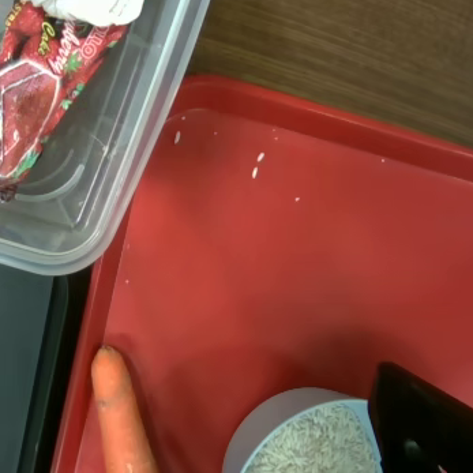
> how far is the red tray seen at (402,250) off the gripper centerline, left or right? In cm, please. Digits only. Positive means right.
14.2
